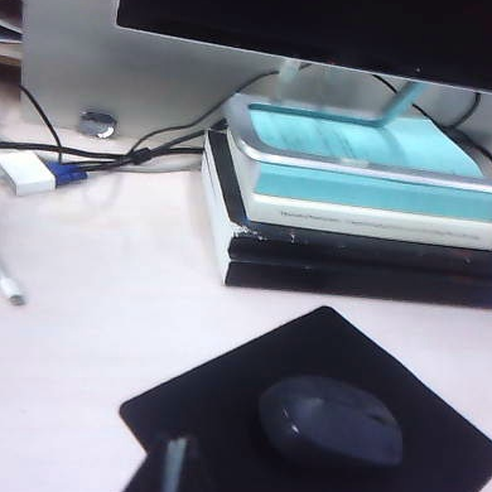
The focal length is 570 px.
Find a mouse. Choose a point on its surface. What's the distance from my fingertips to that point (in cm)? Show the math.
Where the fingertips would meet: at (175, 446), depth ≈ 9.5 cm
Mouse: at (329, 420), depth ≈ 36.0 cm
Ahead = object depth − fingertip depth = 36.0 − 9.5 = 26.5 cm
Right of the fingertips ≈ 7.1 cm
Down from the fingertips ≈ 9.0 cm
Total distance = √(ahead² + right² + down²) = √(26.5² + 7.1² + 9.0²) = 28.9 cm
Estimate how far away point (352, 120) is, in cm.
63.4
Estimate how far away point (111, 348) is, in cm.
41.6
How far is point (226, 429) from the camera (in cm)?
37.8
